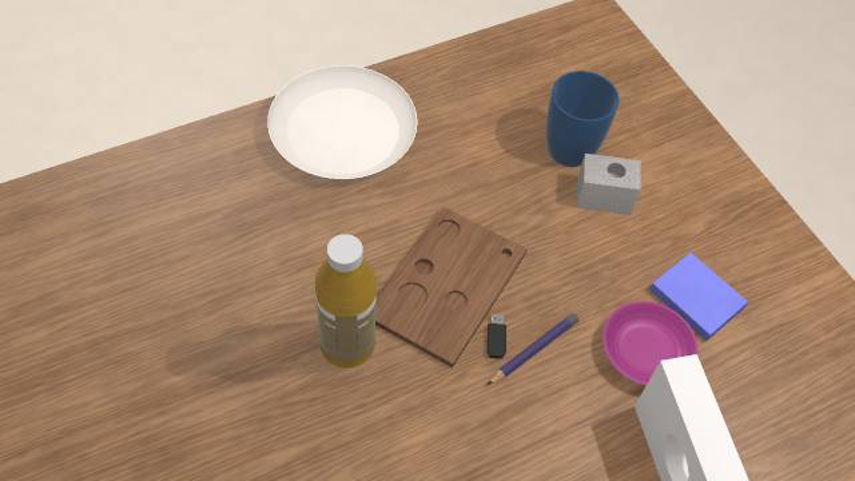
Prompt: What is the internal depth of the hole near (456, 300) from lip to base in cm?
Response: around 0.4 cm

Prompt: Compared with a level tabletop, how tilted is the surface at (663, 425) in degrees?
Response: around 90 degrees

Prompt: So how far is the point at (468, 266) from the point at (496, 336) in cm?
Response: around 8.4 cm

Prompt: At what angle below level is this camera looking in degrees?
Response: around 56 degrees

